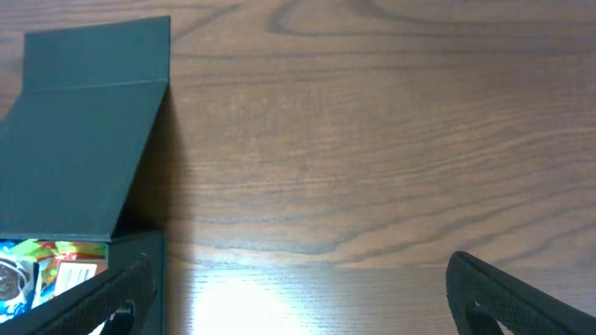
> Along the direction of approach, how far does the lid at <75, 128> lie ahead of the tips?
about 9.5 in
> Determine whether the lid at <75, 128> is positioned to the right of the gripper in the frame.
nope
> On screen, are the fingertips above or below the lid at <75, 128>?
below
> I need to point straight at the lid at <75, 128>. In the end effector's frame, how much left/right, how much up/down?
left 9.5 in / down 1.1 in
